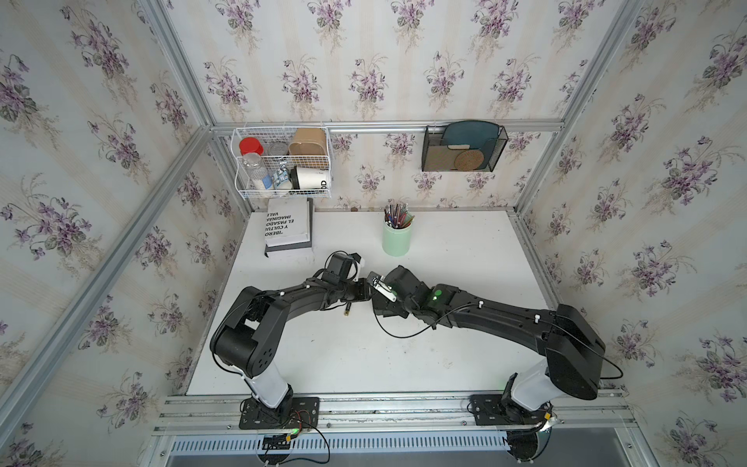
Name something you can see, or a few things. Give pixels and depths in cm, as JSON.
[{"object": "grey book underneath", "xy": [294, 246], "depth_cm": 108.3}, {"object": "green pencil cup", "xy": [397, 241], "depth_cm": 106.5}, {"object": "white book", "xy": [288, 222], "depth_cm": 107.4}, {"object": "teal folder", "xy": [480, 136], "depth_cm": 96.0}, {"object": "clear plastic bottle", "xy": [255, 167], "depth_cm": 87.4}, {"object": "coloured pencils bundle", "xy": [397, 216], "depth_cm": 101.6}]
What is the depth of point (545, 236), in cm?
110.7
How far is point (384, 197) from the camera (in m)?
1.228
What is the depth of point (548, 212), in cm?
108.4
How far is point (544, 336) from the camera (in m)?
0.446
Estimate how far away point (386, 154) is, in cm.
108.7
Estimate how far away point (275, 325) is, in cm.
47.3
